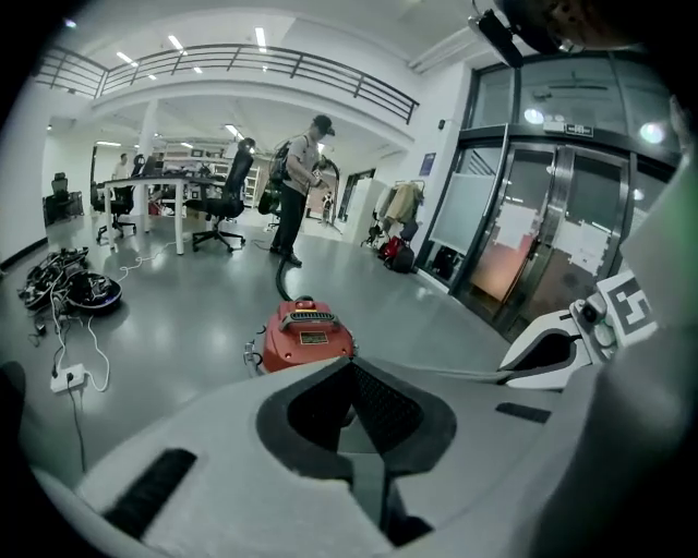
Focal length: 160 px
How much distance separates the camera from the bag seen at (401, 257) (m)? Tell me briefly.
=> The camera is separated from the bag seen at (401, 257) by 2.60 metres.
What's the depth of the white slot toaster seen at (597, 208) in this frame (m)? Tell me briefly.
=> I can't see the white slot toaster here.
